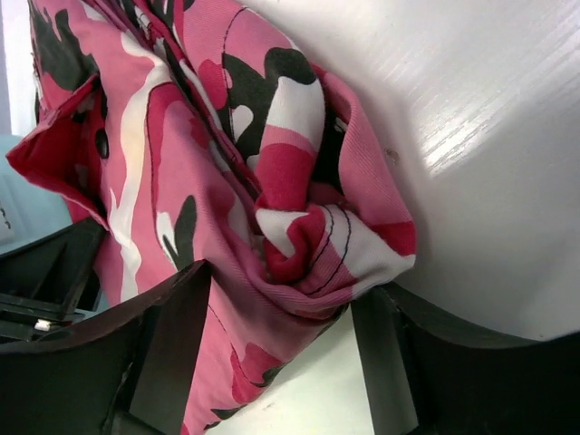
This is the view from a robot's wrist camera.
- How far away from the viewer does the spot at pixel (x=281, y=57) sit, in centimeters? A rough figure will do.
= 11
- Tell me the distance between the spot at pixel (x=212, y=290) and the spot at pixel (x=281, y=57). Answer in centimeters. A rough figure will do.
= 9
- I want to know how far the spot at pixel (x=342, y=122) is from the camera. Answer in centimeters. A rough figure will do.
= 12
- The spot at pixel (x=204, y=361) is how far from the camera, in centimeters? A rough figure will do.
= 18
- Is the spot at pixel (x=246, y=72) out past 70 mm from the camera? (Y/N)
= Y.
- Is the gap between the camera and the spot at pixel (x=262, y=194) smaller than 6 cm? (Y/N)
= N.
